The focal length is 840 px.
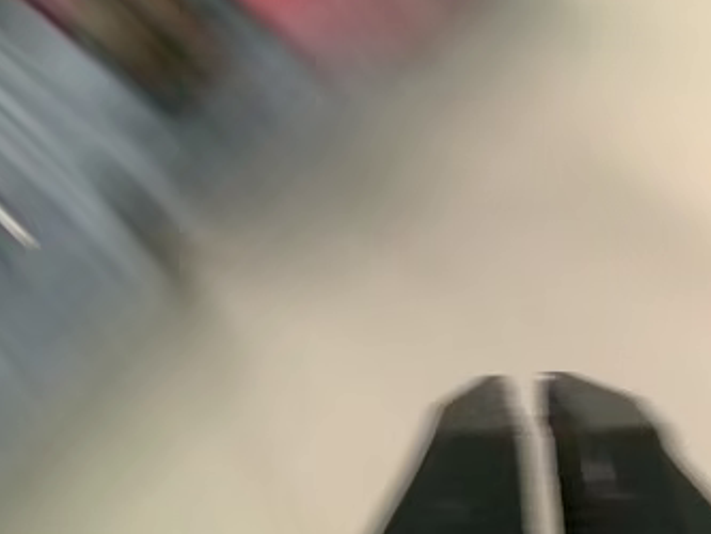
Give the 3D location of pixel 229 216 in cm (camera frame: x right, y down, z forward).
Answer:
(-2.9, -1.1, 20.2)

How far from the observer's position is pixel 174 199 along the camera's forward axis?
20.0cm

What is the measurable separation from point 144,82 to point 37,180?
3.5 centimetres

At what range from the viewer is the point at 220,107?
0.210 meters

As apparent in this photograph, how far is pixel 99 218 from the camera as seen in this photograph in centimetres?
19.9

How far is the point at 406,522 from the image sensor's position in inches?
2.62

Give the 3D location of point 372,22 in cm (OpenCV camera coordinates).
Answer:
(0.5, -5.9, 20.9)

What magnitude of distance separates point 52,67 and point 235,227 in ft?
0.213

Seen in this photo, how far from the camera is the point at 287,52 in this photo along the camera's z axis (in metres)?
0.213

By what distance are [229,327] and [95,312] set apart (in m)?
0.029

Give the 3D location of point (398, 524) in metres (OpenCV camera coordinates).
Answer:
(0.003, 0.021, 0.067)

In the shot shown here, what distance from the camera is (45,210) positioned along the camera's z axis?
0.207m

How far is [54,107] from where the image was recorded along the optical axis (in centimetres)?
21.6

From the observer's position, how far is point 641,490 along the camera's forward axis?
67 mm

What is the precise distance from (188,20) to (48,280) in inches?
2.92

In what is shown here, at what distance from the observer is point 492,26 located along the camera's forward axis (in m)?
0.218
